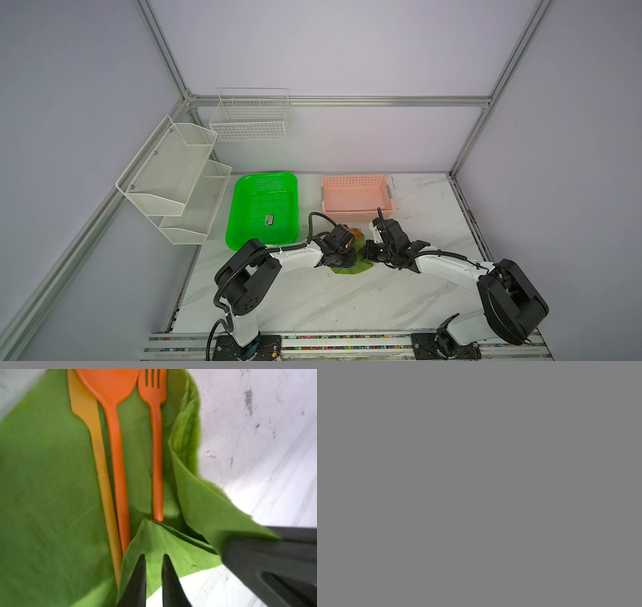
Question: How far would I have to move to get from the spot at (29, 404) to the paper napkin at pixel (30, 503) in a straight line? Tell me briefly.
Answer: Straight line: 4.9 cm.

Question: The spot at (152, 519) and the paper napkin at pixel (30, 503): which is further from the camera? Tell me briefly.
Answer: The spot at (152, 519) sits farther back.

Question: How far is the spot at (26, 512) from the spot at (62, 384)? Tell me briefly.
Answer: About 7.0 cm apart.

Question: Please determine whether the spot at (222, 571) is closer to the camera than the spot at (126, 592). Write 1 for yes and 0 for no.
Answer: 0

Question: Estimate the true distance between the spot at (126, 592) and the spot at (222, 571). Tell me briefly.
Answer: My estimate is 15.2 cm.

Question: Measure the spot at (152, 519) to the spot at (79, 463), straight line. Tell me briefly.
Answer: I get 6.5 cm.

